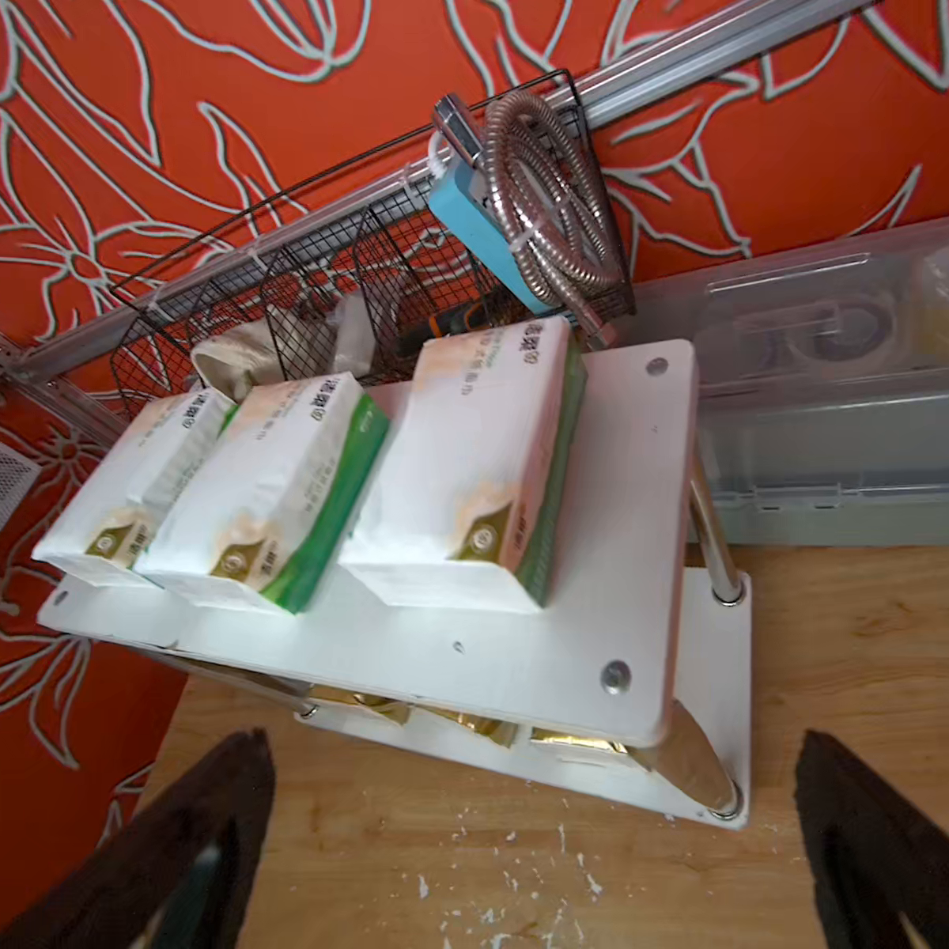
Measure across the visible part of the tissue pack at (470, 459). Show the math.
Actual size ≈ 8.4 cm
Edges: (390, 446), (564, 476)
Size in pixels = √((564 − 390)² + (476 − 446)²) = 177 px
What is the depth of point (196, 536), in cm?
28.0
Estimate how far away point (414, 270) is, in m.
0.579
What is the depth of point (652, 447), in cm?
26.5
